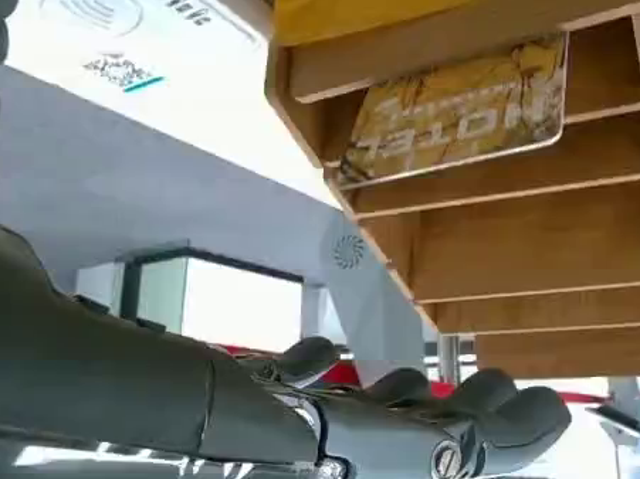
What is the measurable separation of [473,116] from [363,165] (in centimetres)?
2.8

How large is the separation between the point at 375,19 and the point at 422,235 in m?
0.101

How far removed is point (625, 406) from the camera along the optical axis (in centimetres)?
304.8

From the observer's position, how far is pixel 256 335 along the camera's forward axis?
3554 mm

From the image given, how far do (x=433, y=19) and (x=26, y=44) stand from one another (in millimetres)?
151

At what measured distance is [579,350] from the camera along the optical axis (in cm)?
25.1

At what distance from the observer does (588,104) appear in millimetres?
150

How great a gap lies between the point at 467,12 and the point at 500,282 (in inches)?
4.21

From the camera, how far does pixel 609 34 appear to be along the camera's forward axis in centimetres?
15.4

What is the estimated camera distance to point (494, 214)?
0.757 ft

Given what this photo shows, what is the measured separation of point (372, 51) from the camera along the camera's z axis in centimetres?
16.6

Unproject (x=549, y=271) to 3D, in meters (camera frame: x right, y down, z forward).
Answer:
(0.083, 0.012, 0.213)

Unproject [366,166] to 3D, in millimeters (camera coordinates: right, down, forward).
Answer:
(11, -17, 142)

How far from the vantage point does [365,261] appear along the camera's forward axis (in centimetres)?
150.7

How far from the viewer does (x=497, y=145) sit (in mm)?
122

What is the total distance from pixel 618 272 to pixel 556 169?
0.052m

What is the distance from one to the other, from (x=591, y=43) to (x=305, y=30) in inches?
3.14

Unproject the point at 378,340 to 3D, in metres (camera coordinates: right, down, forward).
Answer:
(0.140, 0.238, 1.443)
